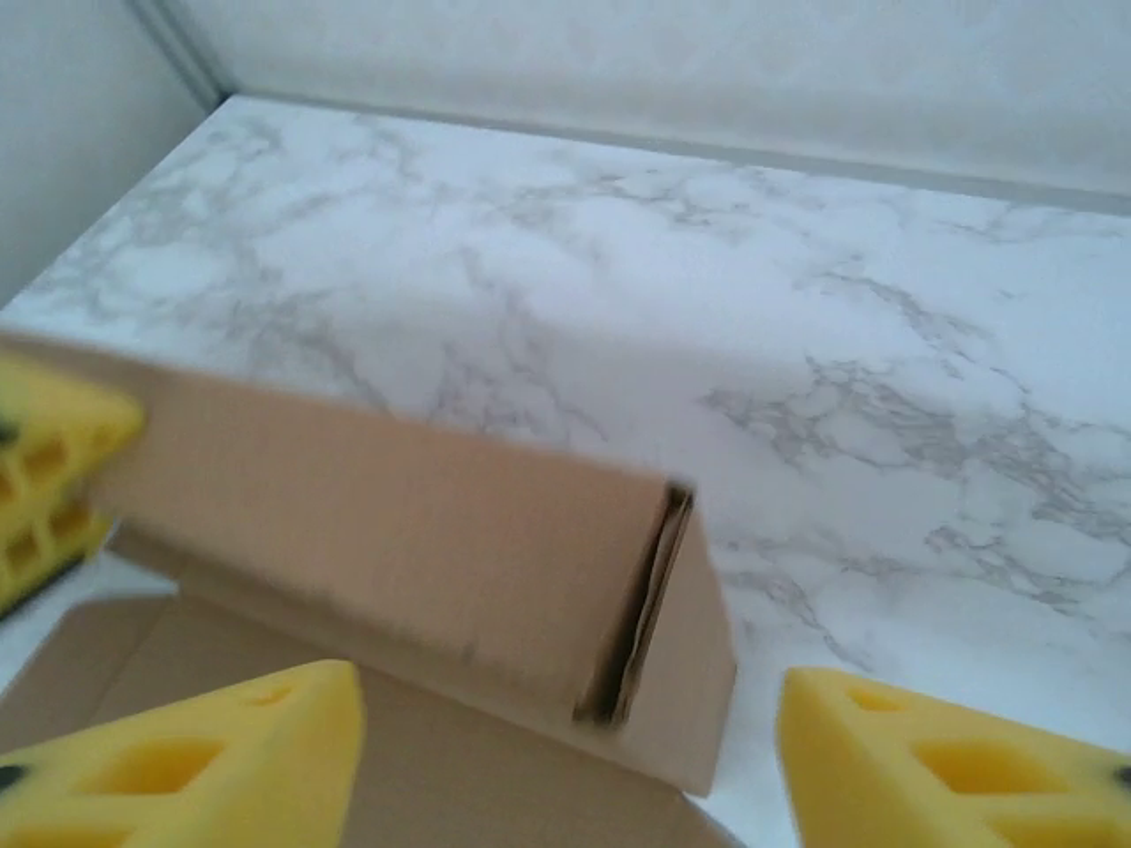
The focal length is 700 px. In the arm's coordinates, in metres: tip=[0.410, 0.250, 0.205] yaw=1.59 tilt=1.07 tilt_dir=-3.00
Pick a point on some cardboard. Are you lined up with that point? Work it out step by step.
Cardboard: at (449, 778)
Where the gripper would land if it went straight down: (623, 758)
Gap right in the picture ≈ -0.093 m
Gap up in the picture ≈ 0.023 m, after correcting for the viewing angle (in raw pixels, the point is below the landing spot)
Picture right, in the arm's axes = (cos(yaw), sin(yaw)) = (cos(1.59), sin(1.59)) = (-0.019, 1.000)
Picture up, in the arm's axes = (-sin(yaw), cos(yaw)) = (-1.000, -0.019)
Move = gap right · picture right + gap up · picture up = -0.093 · (-0.019, 1.000) + 0.023 · (-1.000, -0.019) = (-0.021, -0.093) m
New position = tip + move = (0.410, 0.250) + (-0.021, -0.093) = (0.389, 0.157) m
Length of the move = √((-0.021)² + (-0.093)²) = 0.095 m
Lined up (within 0.02 m)? 0.095 ≥ 0.02, so no
